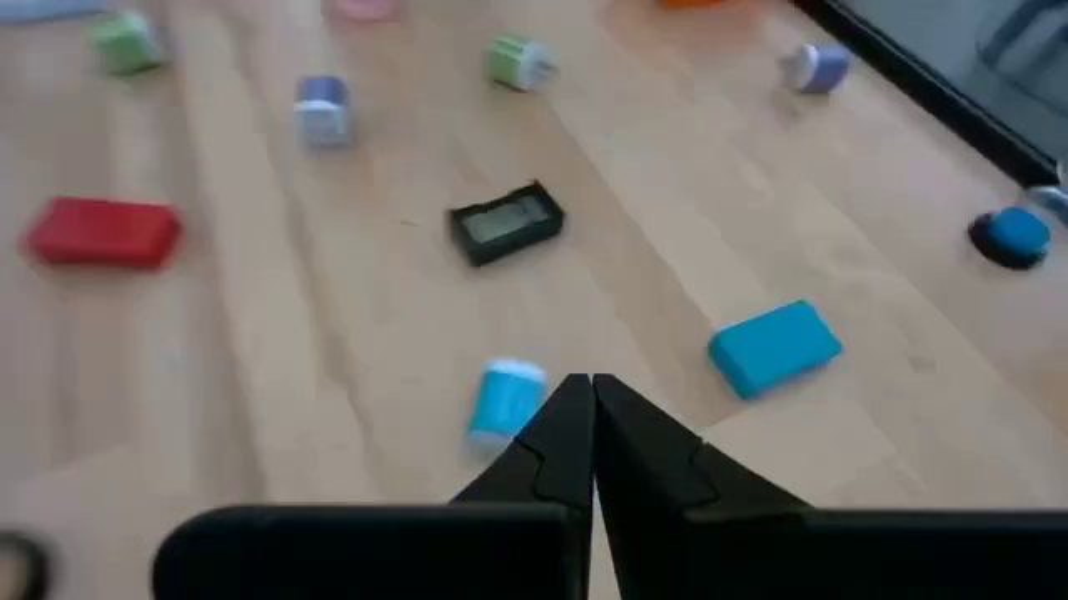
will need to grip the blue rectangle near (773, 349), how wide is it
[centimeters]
3.7 cm

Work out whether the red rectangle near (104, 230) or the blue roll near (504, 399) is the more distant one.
the red rectangle

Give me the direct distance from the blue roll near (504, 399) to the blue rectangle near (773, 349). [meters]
0.144 m

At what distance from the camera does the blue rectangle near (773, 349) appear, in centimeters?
27.8 cm

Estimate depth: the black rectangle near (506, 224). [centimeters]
31.1 cm

